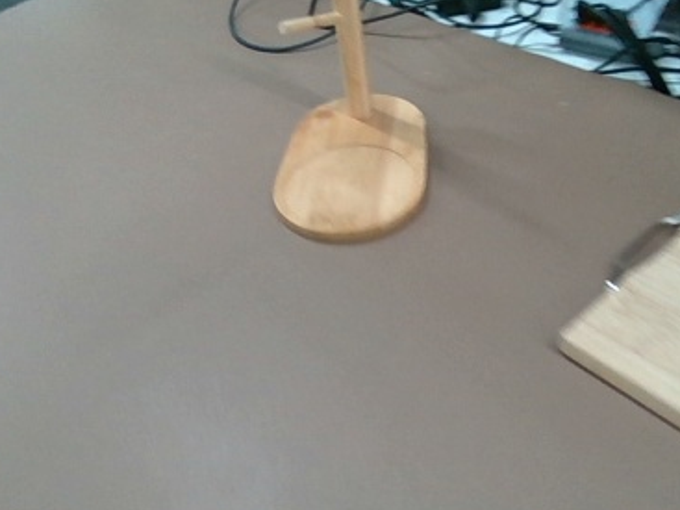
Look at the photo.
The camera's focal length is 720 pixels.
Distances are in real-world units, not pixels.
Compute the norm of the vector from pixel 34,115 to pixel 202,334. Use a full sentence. The distance of pixel 34,115 from pixel 202,334 is about 45.7 centimeters.
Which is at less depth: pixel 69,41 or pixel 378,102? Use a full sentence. Depth-wise, of pixel 69,41 and pixel 378,102, the nearer is pixel 378,102.
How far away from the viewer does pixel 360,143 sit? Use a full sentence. The range from the camera to pixel 360,143 is 69.5 centimeters.
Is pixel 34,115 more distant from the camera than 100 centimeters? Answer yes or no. No
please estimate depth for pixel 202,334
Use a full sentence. The image puts pixel 202,334 at a depth of 55.2 centimeters.
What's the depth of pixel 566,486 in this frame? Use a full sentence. The camera is separated from pixel 566,486 by 42.4 centimeters.
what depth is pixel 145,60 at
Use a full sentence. The camera sees pixel 145,60 at a depth of 91.4 centimeters.
